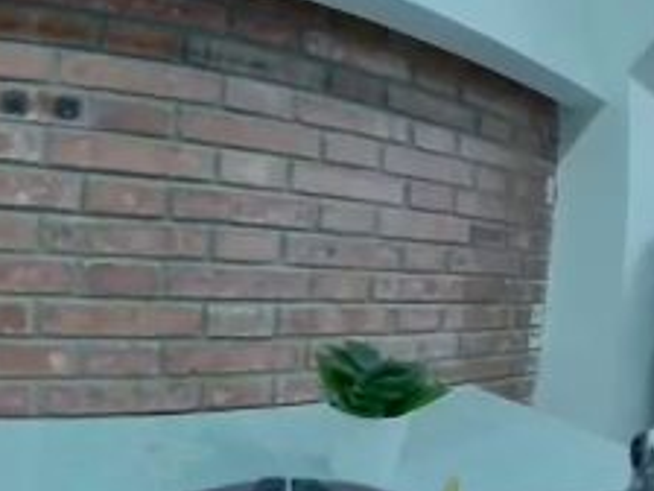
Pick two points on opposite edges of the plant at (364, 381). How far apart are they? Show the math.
Physical span ≈ 13.1 cm
Opposite edges: (319, 363), (424, 406)
Span in pixels = √((424 − 319)² + (406 − 363)²) = 113 px
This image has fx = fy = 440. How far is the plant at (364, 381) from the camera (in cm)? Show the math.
Depth = focal length × physical span / span in pixels = 440 × 13.1 / 113 = 51.0 cm
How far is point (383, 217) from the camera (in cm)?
78.2
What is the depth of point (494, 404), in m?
0.774
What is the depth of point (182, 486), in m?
0.457
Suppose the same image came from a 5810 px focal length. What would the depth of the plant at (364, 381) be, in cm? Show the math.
Depth = focal length × physical span / span in pixels = 5810 × 13.1 / 113 = 673.5 cm
